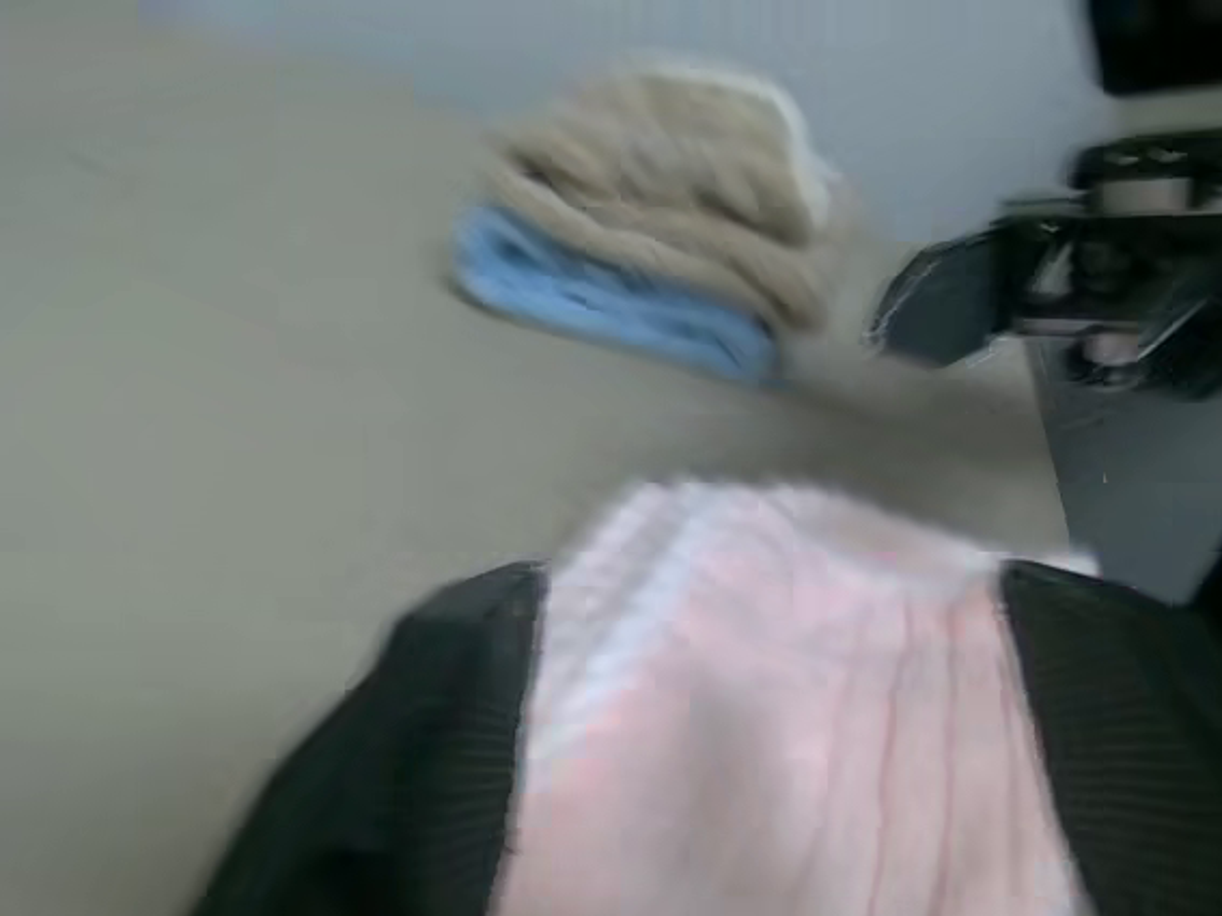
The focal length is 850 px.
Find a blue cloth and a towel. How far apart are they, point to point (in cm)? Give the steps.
Blue cloth: pixel (520, 270), depth ≈ 38.9 cm
Towel: pixel (682, 173), depth ≈ 36.2 cm
Gap across the image ≈ 8.2 cm
Depth gap = 38.9 − 36.2 = 2.7 cm
Total distance = √(gap across the image² + depth gap²) = √(8.2² + 2.7²) = 8.6 cm
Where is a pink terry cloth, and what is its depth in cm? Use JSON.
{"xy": [787, 828], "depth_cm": 17.2}
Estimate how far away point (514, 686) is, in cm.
8.9
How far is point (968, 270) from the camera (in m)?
0.204
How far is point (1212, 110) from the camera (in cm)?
20.7
